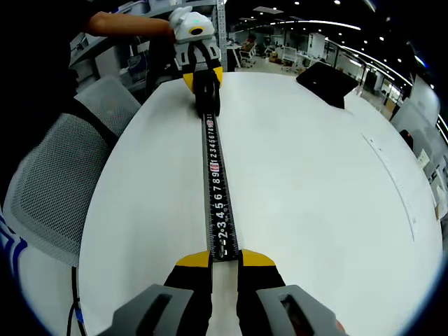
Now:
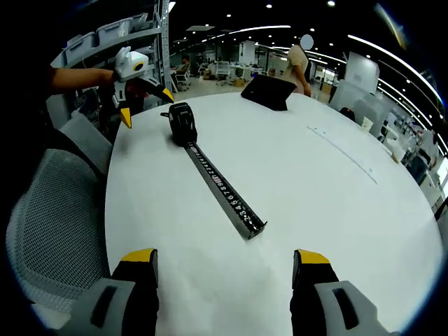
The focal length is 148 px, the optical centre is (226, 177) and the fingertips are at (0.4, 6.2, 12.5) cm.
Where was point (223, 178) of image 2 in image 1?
[223, 168]
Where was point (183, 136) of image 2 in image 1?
[204, 106]
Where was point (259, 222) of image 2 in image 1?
[233, 248]
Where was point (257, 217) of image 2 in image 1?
[235, 239]
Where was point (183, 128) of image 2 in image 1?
[204, 96]
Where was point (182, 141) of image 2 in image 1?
[202, 112]
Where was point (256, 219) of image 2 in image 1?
[233, 241]
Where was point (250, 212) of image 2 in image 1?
[231, 228]
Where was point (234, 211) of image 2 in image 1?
[211, 218]
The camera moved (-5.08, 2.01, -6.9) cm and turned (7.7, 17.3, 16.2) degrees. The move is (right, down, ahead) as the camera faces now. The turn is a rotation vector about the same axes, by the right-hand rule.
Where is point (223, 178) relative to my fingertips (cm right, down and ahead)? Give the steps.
In image 1: (223, 168)
Lens distortion: small
Corrected for the turn = (223, 168) rotated by (-7.7, -17.3, -16.2) degrees = (177, 196)
Parallax in x = 177 − 223 = -46 px
Pixels from centre = 177 − 226 = -49 px
Depth = (focal length × move right − pixels from centre × move ahead) ÷ parallax = (148 × (-5.08) − (-49) × (-6.9)) ÷ (-46) = (-751.84 − 338.1) ÷ (-46) = -1089.94 ÷ (-46) = 23.7 cm
Right of the camera = (x − centre x) × depth ÷ focal length = (223 − 226) × 23.7 ÷ 148 = -0.5 cm
Down from the camera = (y − centre y) × depth ÷ focal length = (178 − 177) × 23.7 ÷ 148 = 0.2 cm
From the fingertips = (right, down, depth) − fingertips = (-0.5, 0.2, 23.7) − (0.4, 6.2, 12.5) = (-0.9, -6.0, 11.2) cm
Would the fingertips close on that exact spot? no
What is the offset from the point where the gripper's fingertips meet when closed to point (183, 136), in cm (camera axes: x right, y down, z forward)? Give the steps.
In image 1: (204, 106)
Lens distortion: small
Corrected for the turn = (204, 106) rotated by (-7.7, -17.3, -16.2) degrees = (139, 138)
Parallax in x = 139 − 183 = -44 px
Pixels from centre = 139 − 226 = -87 px
Depth = (focal length × move right − pixels from centre × move ahead) ÷ parallax = (148 × (-5.08) − (-87) × (-6.9)) ÷ (-44) = (-751.84 − 600.3) ÷ (-44) = -1352.14 ÷ (-44) = 30.7 cm
Right of the camera ≈ -9.3 cm
Down from the camera ≈ -9.1 cm
From the fingertips = (right, down, depth) − fingertips = (-9.3, -9.1, 30.7) − (0.4, 6.2, 12.5) = (-9.7, -15.3, 18.2) cm
Would the fingertips close on that exact spot? no
